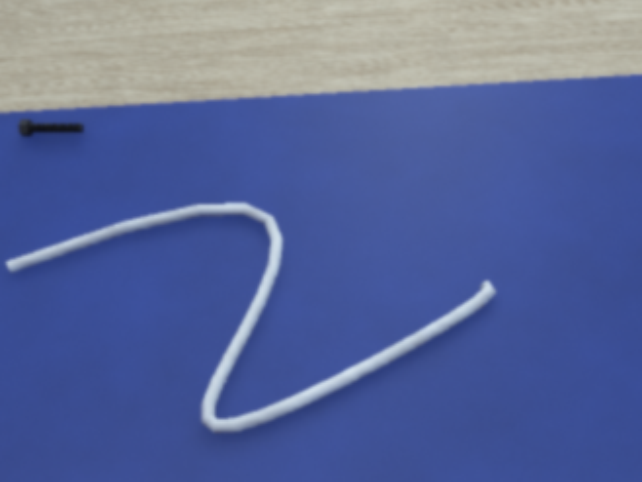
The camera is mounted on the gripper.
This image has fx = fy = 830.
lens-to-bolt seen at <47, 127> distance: 42 cm.
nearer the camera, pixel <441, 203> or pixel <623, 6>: Pixel <441, 203>.
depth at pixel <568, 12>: 207 cm.
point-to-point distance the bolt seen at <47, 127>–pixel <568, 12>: 188 cm.
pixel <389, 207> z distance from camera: 37 cm.
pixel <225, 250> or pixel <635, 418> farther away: Pixel <225, 250>.
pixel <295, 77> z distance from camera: 195 cm.
